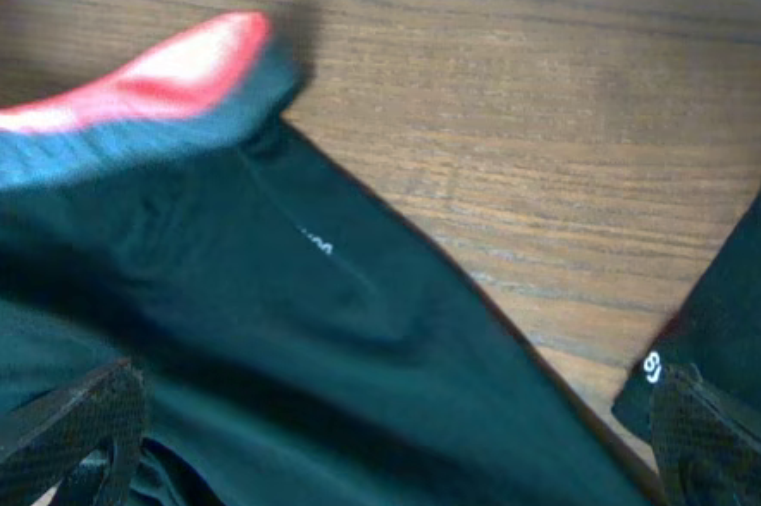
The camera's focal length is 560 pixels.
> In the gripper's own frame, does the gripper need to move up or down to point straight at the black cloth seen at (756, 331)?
The gripper should go down.
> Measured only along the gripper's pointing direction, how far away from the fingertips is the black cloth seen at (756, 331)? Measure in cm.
13.9 cm ahead.
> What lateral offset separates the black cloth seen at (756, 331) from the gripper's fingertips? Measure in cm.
16.6 cm right, approximately.
